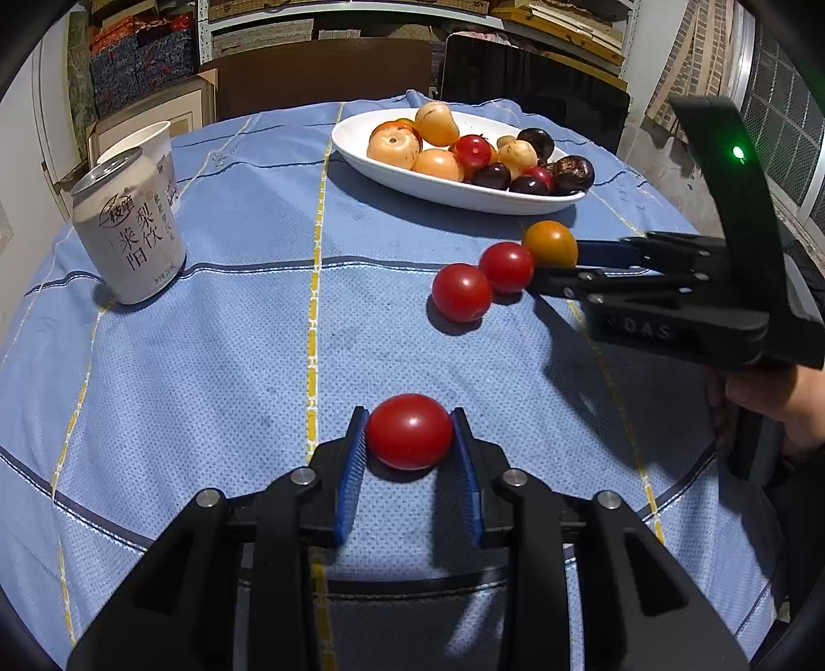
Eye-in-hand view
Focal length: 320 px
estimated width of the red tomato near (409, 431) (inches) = 1.2
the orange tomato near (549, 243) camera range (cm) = 16.9
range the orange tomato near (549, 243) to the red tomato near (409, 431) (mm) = 139
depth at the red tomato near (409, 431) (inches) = 4.0
